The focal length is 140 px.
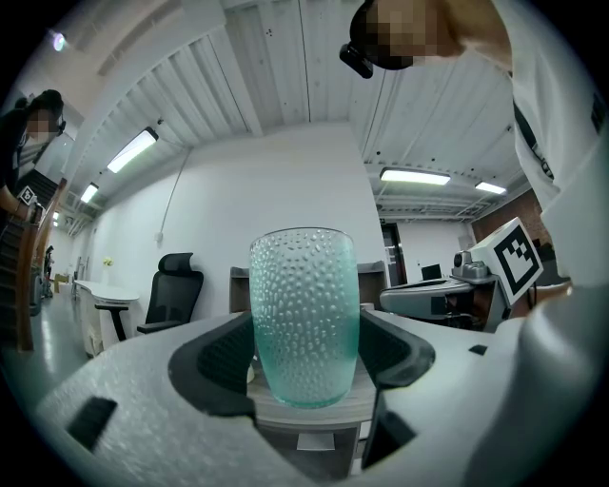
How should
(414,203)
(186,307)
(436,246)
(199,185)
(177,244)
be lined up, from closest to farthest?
1. (186,307)
2. (177,244)
3. (199,185)
4. (414,203)
5. (436,246)

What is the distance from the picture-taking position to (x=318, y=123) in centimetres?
130.3

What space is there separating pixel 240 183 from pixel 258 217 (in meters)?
0.407

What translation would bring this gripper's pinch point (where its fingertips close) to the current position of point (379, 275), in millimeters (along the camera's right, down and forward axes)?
(419, 137, 662)

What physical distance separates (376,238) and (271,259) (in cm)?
97.9

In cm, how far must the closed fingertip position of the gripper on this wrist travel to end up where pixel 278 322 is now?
5.2

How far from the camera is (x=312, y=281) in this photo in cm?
6.6

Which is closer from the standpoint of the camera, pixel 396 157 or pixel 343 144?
pixel 343 144

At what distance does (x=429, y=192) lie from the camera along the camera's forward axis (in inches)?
94.92

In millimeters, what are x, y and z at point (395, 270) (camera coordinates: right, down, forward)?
(2238, 700, 3220)

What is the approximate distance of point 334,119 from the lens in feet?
4.231

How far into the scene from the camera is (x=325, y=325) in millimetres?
61

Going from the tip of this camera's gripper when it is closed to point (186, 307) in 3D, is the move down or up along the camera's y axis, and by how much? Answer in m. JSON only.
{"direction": "down", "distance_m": 0.370}

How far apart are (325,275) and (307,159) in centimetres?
130.7

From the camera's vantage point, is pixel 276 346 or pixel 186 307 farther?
pixel 186 307

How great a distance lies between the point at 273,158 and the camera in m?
1.176

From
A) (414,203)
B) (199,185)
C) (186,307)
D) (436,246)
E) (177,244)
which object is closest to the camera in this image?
(186,307)

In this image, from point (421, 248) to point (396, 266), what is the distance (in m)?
0.915

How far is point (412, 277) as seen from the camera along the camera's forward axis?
10.038 ft

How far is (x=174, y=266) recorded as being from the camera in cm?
83.4

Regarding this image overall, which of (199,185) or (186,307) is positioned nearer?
(186,307)

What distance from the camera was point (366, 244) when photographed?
90.7 cm

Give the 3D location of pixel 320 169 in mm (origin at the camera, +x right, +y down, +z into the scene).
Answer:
(119, -600, 1102)

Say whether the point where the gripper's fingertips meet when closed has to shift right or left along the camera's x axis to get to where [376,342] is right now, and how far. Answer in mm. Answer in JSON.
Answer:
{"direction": "right", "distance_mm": 28}

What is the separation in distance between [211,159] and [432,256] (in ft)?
16.410

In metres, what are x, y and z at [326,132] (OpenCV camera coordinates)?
(0.215, -1.120, 1.244)

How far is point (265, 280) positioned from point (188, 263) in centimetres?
110.8
